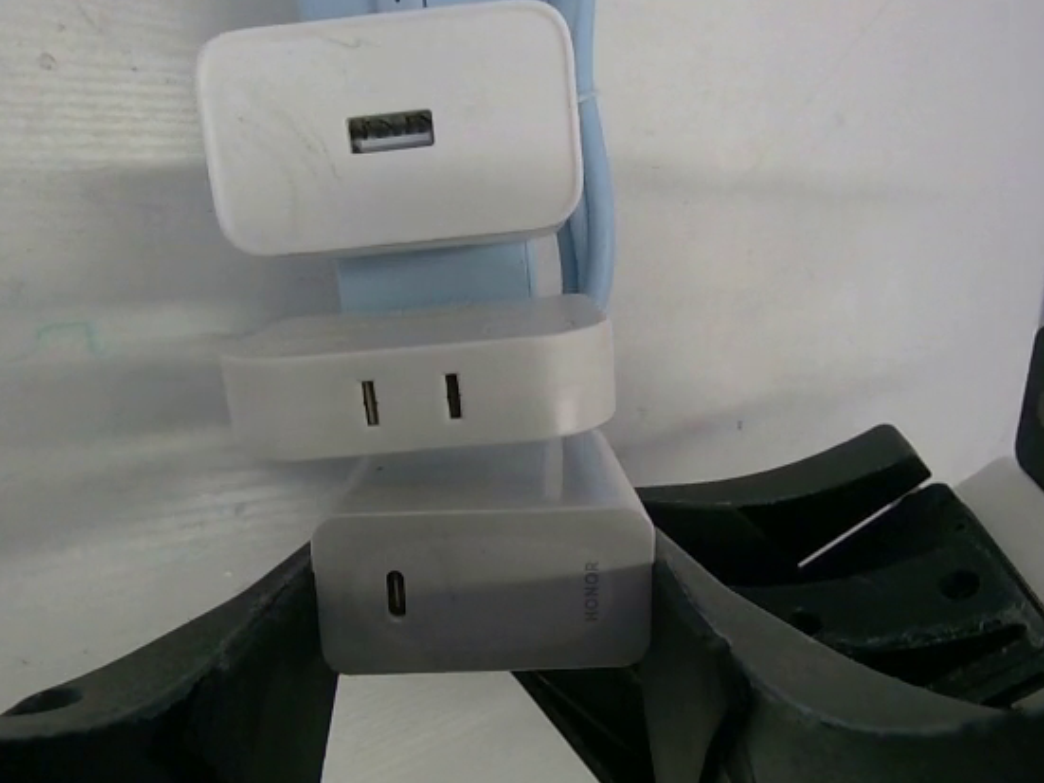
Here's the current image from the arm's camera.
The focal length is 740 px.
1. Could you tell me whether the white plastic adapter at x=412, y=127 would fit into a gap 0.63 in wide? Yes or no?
no
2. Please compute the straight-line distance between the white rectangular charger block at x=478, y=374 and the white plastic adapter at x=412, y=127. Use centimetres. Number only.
3.7
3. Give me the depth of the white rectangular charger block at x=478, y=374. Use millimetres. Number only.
110
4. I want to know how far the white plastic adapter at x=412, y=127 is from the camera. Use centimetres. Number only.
10.8
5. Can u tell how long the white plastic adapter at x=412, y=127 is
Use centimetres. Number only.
5.4
